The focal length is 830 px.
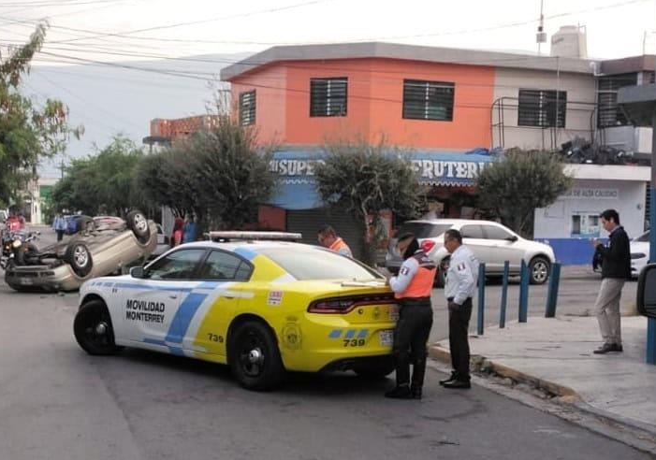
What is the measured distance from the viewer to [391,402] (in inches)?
312

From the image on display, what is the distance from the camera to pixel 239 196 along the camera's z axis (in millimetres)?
24250

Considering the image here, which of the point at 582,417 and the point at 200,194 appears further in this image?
the point at 200,194

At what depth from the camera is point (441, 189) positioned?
27.5 metres

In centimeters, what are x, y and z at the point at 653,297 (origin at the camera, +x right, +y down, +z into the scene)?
(154, 32, 390)

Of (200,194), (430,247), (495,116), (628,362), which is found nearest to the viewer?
(628,362)

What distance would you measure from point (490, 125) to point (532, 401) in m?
21.9

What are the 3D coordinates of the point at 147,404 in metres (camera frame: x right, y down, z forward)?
(-1.65, 1.60, 7.56)

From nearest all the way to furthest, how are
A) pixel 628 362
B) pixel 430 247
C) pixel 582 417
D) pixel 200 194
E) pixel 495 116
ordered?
pixel 582 417
pixel 628 362
pixel 430 247
pixel 200 194
pixel 495 116

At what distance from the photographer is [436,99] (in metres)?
28.4

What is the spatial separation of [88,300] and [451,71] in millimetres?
20434

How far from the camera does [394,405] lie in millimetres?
7803

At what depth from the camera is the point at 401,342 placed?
25.9ft

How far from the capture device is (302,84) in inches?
1106

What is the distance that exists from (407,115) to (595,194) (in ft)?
23.5

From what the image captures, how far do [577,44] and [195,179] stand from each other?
16951 mm

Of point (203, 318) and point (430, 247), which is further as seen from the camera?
point (430, 247)

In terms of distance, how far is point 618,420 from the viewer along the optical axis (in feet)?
23.9

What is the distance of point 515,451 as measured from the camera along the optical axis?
6323 mm

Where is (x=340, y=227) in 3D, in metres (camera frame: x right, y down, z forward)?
(0.41, -0.08, 27.70)

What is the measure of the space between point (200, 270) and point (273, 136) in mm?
19552

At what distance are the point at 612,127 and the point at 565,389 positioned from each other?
23566 mm

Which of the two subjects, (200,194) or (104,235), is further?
(200,194)
